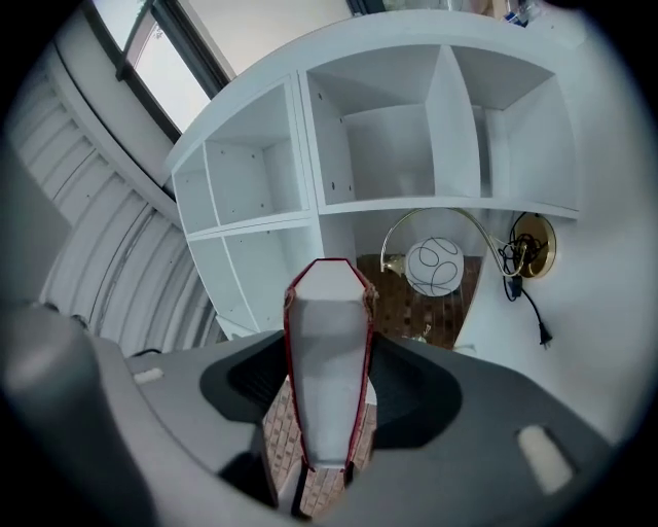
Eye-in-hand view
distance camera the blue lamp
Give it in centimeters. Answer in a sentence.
I can't find the blue lamp in this picture.
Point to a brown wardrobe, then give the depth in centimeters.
There isn't a brown wardrobe in this view.
